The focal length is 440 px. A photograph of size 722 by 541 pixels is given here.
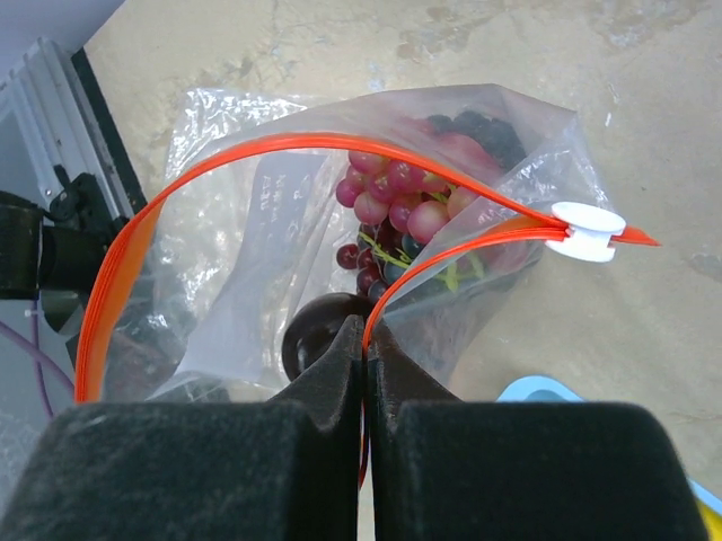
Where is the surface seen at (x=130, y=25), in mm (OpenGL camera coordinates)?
(-264, 279, -485)

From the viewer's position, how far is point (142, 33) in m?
0.476

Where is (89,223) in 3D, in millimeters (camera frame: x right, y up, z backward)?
(-297, 56, -467)

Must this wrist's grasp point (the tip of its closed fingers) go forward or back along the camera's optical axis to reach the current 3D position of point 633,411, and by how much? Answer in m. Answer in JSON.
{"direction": "back", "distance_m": 0.115}

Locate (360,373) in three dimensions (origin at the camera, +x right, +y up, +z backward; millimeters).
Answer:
(-2, -21, -98)

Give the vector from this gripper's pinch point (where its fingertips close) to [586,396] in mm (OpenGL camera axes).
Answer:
(146, -64, -143)

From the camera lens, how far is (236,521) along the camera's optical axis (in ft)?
0.096

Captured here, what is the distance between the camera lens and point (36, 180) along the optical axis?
52.1cm

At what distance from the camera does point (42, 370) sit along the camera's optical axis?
48.7cm

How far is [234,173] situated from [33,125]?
0.330 m

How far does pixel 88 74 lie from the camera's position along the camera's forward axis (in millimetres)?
510

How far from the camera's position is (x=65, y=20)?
518 mm

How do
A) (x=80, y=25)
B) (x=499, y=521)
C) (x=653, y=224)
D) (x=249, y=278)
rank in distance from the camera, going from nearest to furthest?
1. (x=499, y=521)
2. (x=653, y=224)
3. (x=249, y=278)
4. (x=80, y=25)

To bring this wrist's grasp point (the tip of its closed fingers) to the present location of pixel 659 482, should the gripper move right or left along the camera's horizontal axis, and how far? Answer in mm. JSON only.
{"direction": "right", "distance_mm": 22}

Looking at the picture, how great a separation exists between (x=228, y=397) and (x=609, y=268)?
0.329 meters

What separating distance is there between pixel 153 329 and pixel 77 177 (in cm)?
20.4

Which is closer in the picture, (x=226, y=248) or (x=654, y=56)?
(x=654, y=56)

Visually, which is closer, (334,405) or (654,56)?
(334,405)

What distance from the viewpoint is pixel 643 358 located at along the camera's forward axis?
28.2 centimetres

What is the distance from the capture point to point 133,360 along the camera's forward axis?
1.389 ft

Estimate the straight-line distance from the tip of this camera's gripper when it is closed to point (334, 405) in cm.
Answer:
7.5

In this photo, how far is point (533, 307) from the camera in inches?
12.16

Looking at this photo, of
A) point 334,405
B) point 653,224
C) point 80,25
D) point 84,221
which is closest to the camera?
point 334,405

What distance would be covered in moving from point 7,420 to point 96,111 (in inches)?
14.59

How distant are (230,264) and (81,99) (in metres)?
0.304

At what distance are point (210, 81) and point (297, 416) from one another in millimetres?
473

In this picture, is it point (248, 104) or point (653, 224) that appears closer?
point (653, 224)
